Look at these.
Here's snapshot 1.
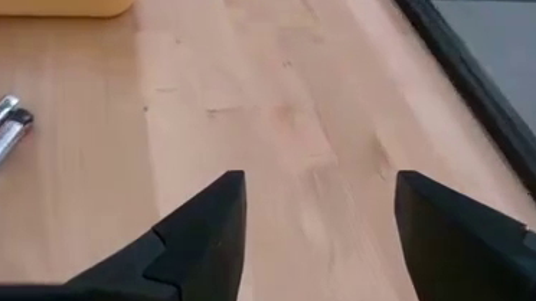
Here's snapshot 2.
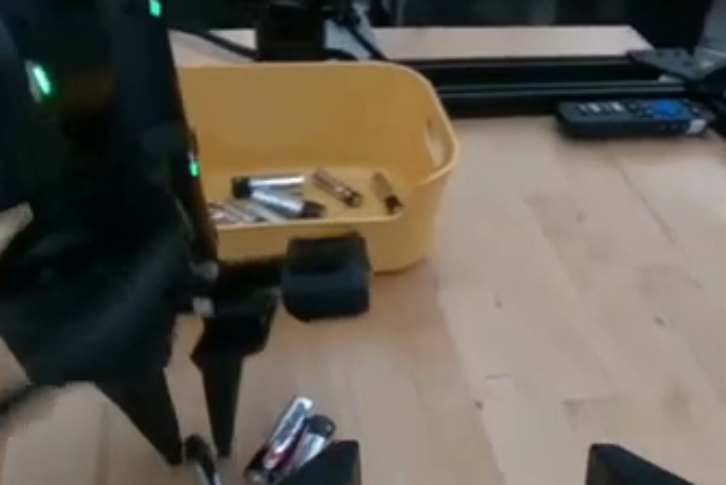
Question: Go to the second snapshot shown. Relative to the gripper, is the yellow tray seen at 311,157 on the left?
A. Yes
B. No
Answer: A

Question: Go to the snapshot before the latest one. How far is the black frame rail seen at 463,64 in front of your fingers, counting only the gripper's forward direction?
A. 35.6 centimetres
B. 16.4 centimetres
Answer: A

